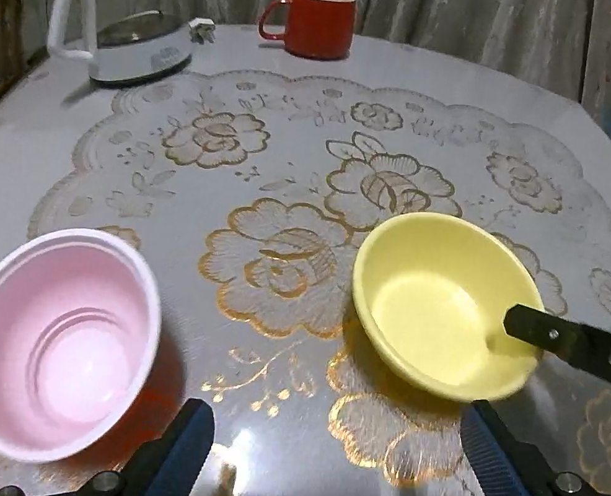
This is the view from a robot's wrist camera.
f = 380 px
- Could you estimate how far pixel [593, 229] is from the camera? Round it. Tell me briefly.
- Maybe 0.32 metres.
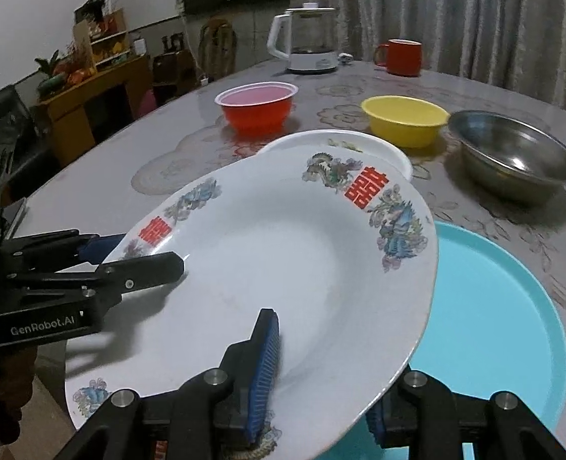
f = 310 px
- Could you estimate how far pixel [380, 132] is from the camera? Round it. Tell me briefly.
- Maybe 0.36 metres.
